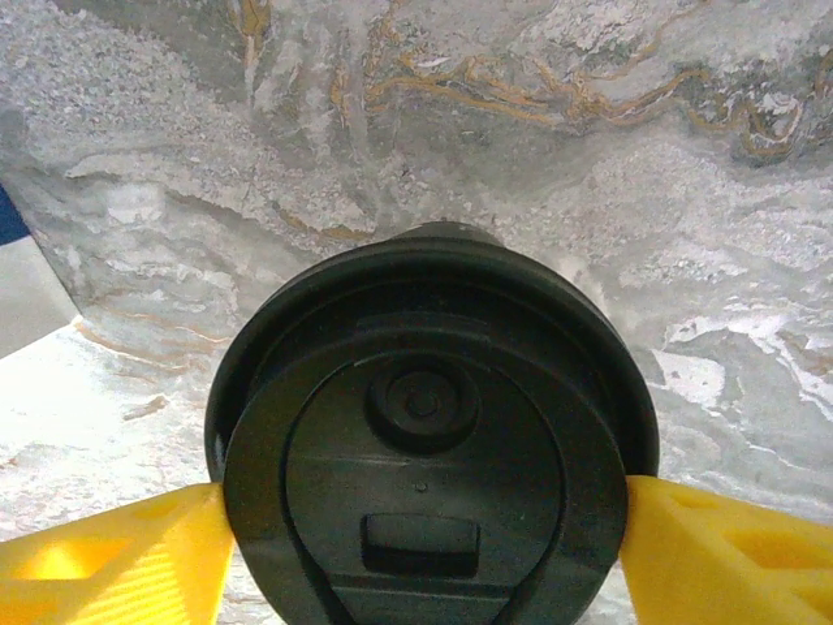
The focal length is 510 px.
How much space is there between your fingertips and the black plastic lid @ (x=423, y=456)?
0.5 inches
